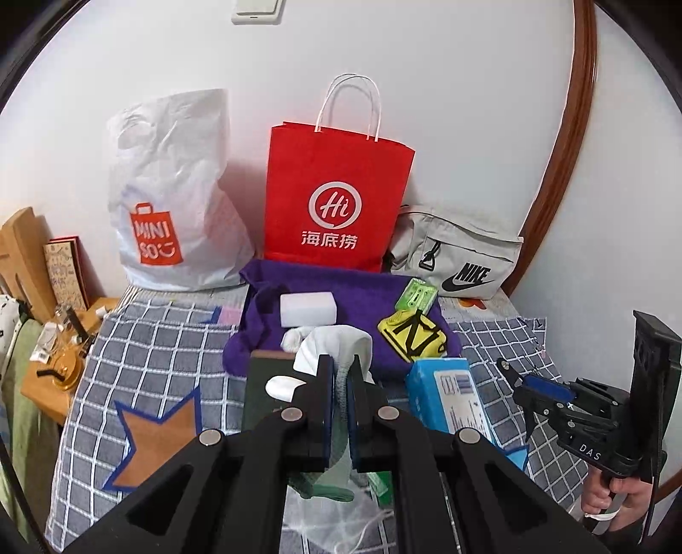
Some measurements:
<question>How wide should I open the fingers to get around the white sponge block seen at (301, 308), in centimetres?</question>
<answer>The true width of the white sponge block seen at (301, 308) is 5.0 centimetres.</answer>
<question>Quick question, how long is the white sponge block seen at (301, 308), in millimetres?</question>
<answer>The actual length of the white sponge block seen at (301, 308) is close to 81 millimetres.</answer>
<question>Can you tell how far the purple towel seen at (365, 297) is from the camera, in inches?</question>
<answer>The range from the camera to the purple towel seen at (365, 297) is 19.4 inches.</answer>
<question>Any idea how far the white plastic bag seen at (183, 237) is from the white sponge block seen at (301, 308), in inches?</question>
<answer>The white plastic bag seen at (183, 237) and the white sponge block seen at (301, 308) are 7.9 inches apart.</answer>
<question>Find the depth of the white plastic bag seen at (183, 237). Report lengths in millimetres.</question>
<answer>Measured from the camera, the white plastic bag seen at (183, 237) is 314 millimetres away.</answer>
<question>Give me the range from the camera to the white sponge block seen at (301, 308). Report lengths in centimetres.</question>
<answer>Along the camera's viewing axis, the white sponge block seen at (301, 308) is 37.1 centimetres out.</answer>
